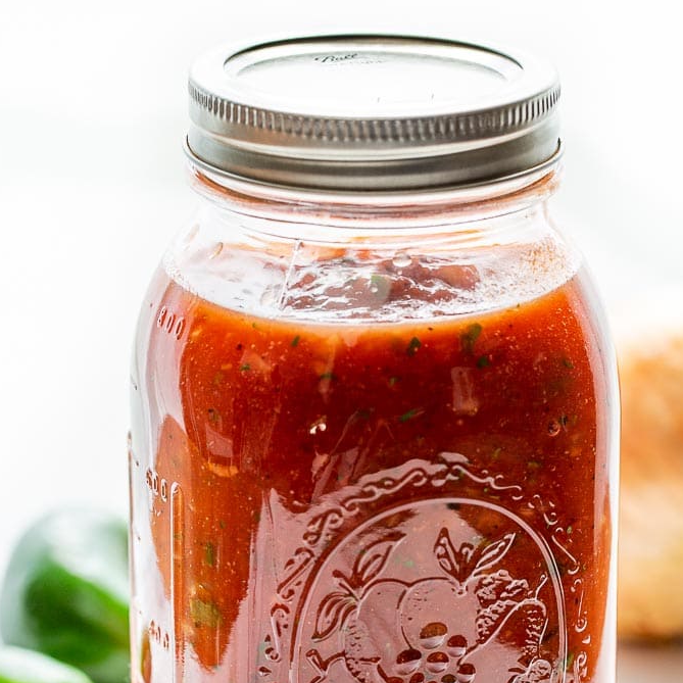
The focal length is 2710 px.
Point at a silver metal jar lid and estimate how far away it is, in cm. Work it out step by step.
Location: (372, 114)
Edge pixels: (192, 111), (555, 114)
Span in pixels = sqrt((555 - 192)**2 + (114 - 111)**2) = 363 px
Physical span ~ 7.0 cm
Depth = focal length * physical span / span in pixels = 2710 * 7.0 / 363 = 52.3 cm
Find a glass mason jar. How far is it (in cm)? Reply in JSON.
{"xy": [373, 522], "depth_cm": 52.6}
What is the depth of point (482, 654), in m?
0.540
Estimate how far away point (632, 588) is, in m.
0.707
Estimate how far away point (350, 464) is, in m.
0.521
